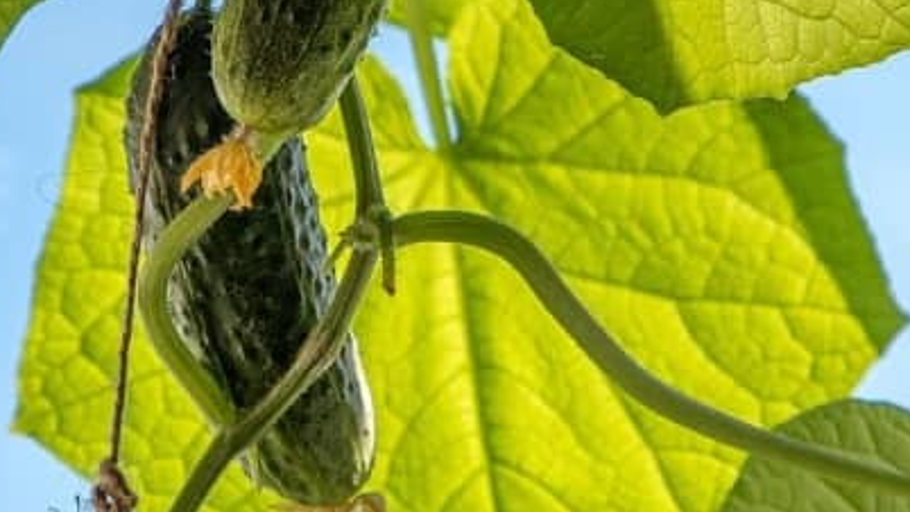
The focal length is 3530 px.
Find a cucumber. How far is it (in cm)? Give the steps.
Pixel: (256, 288)
Edges: (179, 26), (333, 501)
Apparent span = √((333 - 179)² + (501 - 26)²) = 499 px
Physical span ≈ 10.6 cm
Depth = focal length · physical span / apparent span = 3530 · 10.6 / 499 = 75.0 cm
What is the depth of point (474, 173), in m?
0.947
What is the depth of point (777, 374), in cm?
93.4
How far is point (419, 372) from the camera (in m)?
0.940
